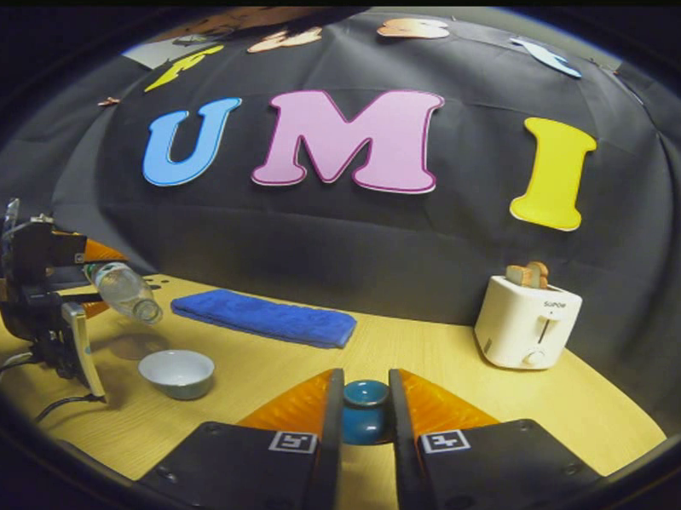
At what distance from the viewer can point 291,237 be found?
23.97 inches

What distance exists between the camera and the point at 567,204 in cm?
42.9

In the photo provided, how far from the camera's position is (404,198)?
0.533m

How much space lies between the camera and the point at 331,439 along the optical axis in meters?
0.070

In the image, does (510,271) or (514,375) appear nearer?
(514,375)

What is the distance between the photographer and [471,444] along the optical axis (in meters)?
0.054

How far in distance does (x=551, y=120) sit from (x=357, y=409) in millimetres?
717

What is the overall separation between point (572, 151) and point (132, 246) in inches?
51.77

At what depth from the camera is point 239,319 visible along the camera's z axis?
18.51 inches

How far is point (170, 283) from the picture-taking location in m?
0.692

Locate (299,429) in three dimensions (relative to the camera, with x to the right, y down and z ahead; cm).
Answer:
(-1.6, 6.9, 7.7)

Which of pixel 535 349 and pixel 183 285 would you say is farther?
pixel 183 285

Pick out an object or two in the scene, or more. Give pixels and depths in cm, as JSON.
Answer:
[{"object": "creased black cloth wall", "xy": [364, 241], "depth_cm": 57.2}, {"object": "light wooden table", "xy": [551, 403], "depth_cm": 22.1}]

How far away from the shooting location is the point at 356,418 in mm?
102

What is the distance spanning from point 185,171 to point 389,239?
581 mm

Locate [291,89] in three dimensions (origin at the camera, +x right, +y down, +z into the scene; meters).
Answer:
(-0.138, -0.487, 0.573)

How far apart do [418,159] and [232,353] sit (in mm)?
526

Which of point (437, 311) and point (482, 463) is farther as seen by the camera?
point (437, 311)
